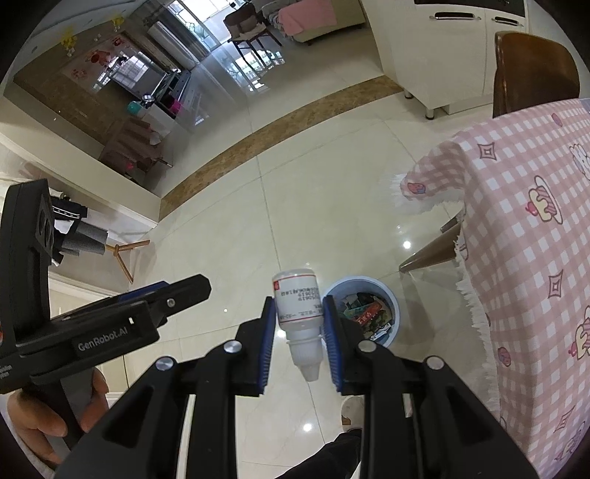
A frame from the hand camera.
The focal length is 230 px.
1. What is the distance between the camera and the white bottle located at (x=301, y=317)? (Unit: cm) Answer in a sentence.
The camera is separated from the white bottle located at (x=301, y=317) by 10.7 cm.
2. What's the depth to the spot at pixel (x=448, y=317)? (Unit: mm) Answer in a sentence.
The spot at pixel (x=448, y=317) lies at roughly 676 mm from the camera.
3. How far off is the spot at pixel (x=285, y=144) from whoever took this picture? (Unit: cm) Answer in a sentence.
In camera coordinates, the spot at pixel (x=285, y=144) has a depth of 129.3 cm.
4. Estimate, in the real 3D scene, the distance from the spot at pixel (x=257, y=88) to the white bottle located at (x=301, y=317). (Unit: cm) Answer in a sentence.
The real-world distance between the spot at pixel (x=257, y=88) and the white bottle located at (x=301, y=317) is approximately 228.4 cm.
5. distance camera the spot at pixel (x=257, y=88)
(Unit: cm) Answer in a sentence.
In this image, the depth of the spot at pixel (x=257, y=88) is roughly 176.2 cm.
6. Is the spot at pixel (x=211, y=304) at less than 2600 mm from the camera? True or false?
True.
